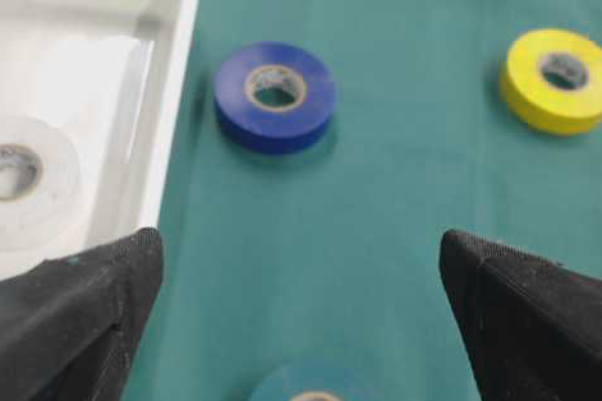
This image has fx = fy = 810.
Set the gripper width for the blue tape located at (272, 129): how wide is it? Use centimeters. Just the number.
7.3
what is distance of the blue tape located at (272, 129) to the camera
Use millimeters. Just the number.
476
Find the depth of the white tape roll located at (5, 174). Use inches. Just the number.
17.9
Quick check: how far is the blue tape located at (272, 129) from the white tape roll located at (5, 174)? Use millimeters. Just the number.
153
